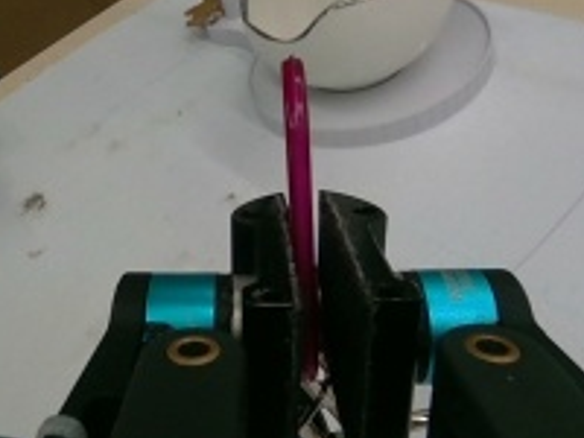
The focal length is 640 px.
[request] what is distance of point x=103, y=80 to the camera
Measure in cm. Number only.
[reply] 54.5
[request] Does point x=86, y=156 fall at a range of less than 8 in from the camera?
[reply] No.
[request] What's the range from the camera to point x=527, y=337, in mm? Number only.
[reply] 74
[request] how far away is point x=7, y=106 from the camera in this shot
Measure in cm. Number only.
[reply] 55.9
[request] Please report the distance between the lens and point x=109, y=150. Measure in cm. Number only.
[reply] 46.8
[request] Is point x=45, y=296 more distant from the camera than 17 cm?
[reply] Yes.
